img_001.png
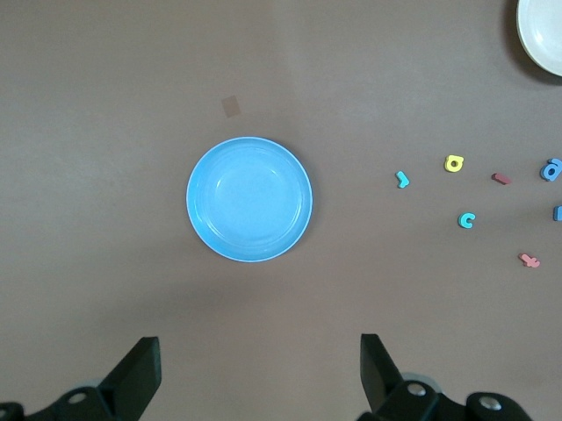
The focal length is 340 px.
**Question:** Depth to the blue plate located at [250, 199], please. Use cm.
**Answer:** 55.3

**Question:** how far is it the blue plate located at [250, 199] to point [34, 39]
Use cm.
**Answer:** 41.6

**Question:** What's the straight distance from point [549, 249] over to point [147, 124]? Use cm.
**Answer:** 69.3

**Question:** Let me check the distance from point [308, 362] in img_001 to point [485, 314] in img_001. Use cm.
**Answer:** 31.7

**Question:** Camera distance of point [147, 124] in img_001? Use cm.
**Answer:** 54.2

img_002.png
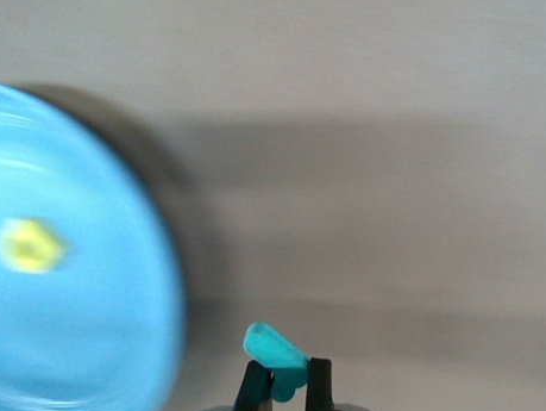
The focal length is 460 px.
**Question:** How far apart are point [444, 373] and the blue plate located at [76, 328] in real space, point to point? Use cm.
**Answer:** 18.7

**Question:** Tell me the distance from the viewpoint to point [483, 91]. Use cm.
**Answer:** 17.3

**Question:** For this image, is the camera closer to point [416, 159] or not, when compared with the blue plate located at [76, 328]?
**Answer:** yes

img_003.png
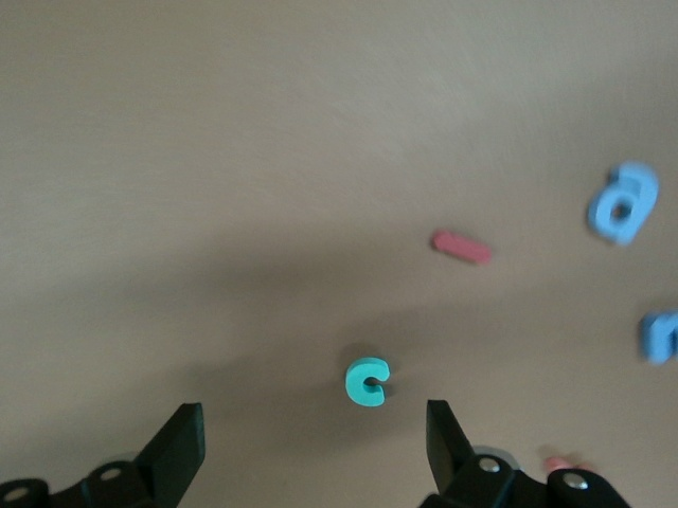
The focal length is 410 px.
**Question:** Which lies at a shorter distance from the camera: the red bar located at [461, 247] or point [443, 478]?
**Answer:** point [443, 478]

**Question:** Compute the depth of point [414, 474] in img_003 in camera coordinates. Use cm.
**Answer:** 23.3

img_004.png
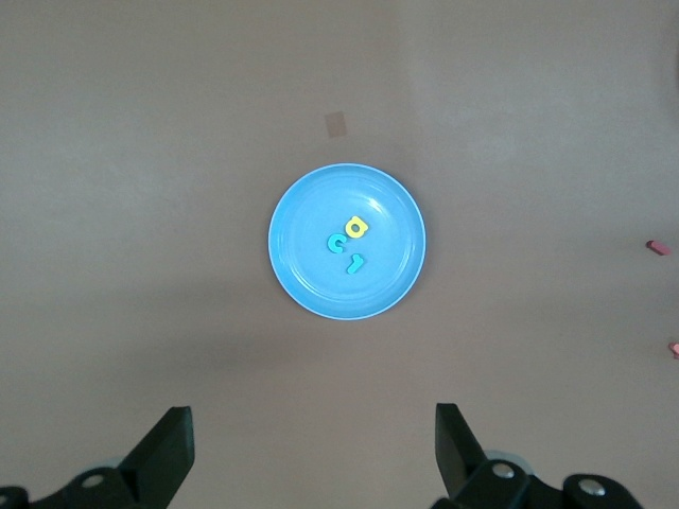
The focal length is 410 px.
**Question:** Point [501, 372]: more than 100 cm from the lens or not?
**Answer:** no

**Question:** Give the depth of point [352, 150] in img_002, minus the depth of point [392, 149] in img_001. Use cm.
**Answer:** -35.0

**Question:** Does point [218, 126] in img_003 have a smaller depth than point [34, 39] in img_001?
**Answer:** yes

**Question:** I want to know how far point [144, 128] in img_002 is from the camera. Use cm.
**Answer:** 21.7

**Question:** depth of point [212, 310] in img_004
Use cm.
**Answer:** 55.9

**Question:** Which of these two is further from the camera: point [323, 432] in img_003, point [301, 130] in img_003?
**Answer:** point [323, 432] in img_003

